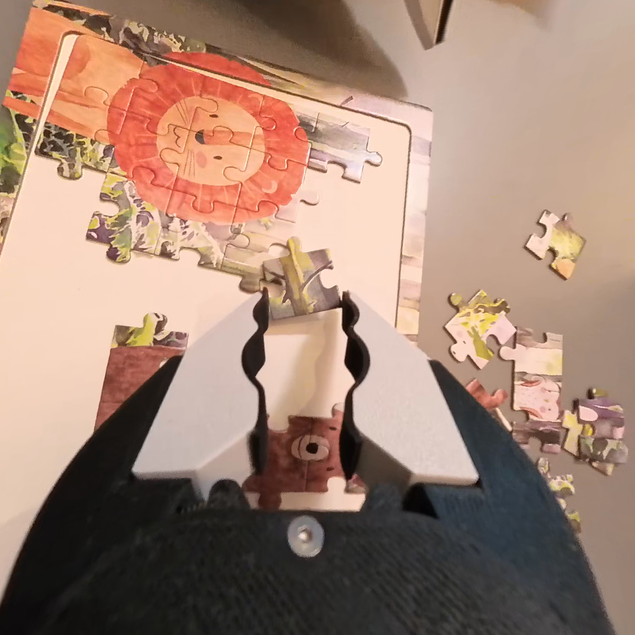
(1) What's the depth of the puzzle board near column 29, row 291 in this frame in centimeters? Leave out the unit.
Solution: 13.3
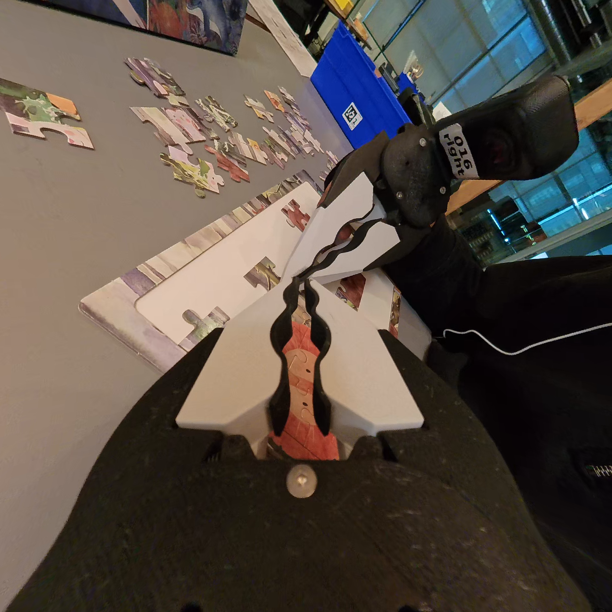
(2) What's the depth of the dark picture board near column 165, row 19 in this frame in centimeters? Leave out the unit.
Solution: 23.7
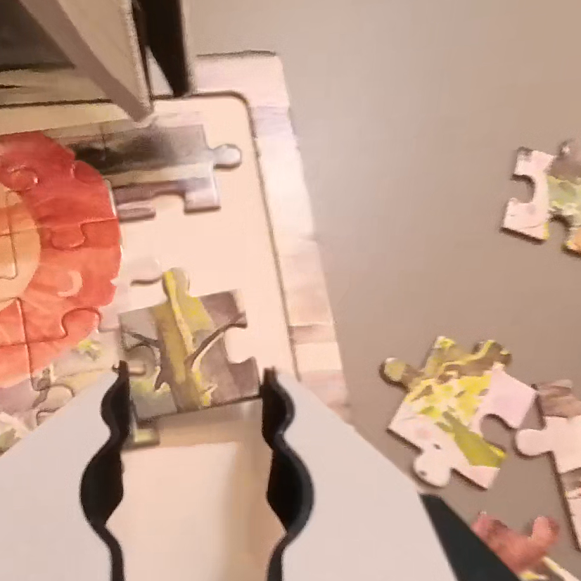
(3) What's the depth of point column 100, row 309 in this frame in centimeters? Leave out the unit.
Solution: 15.7
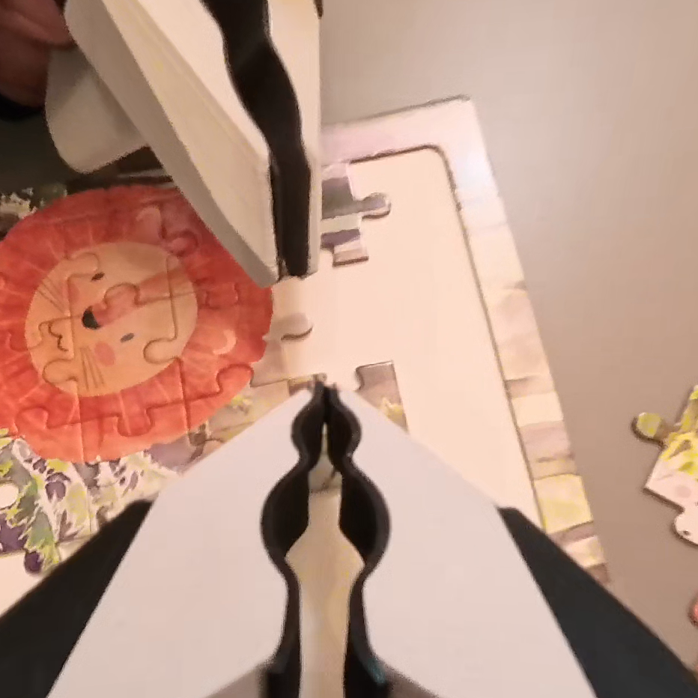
(4) What's the depth of the finished orange lion near column 107, row 323 in this frame in centimeters? Leave out the unit.
Solution: 18.7
